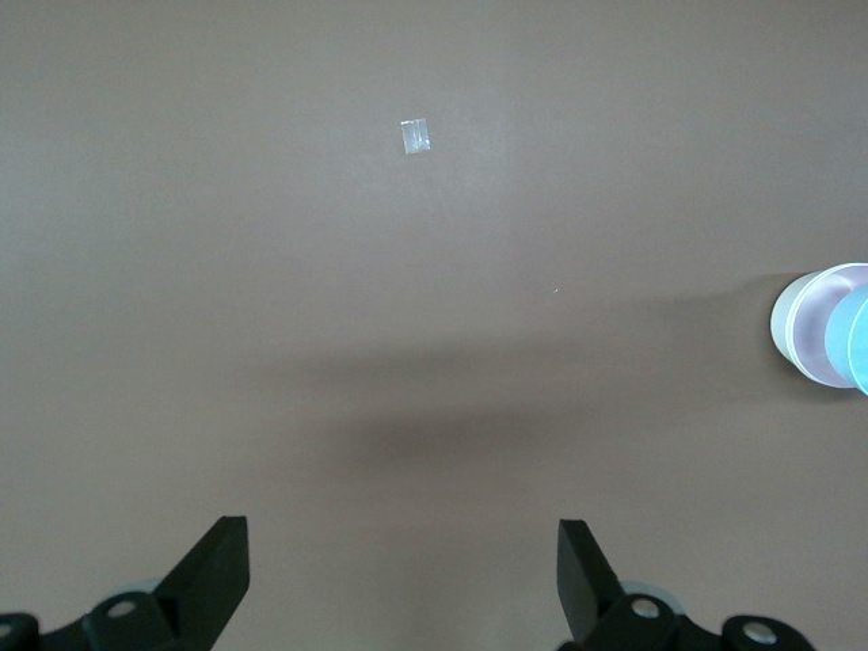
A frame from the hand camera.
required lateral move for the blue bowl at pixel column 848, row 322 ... right
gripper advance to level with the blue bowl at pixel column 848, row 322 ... 26.3 cm
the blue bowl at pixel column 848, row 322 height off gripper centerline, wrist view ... up by 4.7 cm
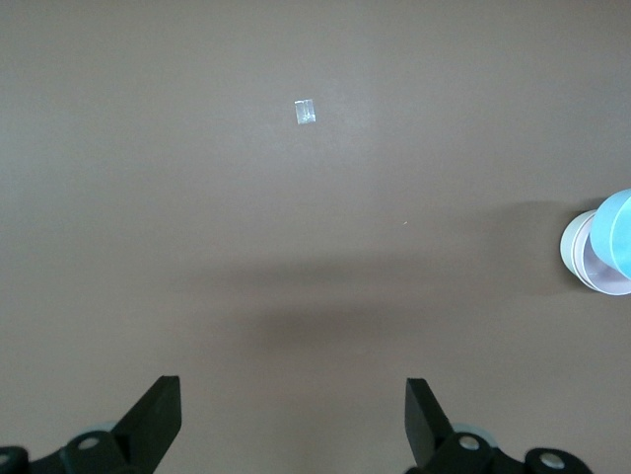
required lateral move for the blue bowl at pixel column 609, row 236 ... right
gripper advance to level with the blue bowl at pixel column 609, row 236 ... 26.6 cm
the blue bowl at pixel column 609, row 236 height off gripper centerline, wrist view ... up by 4.5 cm
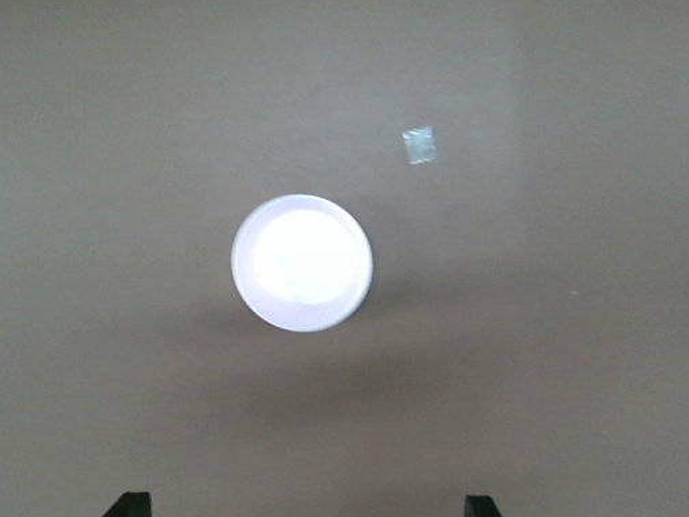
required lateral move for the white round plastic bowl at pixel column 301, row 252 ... left
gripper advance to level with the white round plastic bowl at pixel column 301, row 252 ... 34.1 cm
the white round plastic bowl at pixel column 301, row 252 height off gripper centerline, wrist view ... up by 8.2 cm
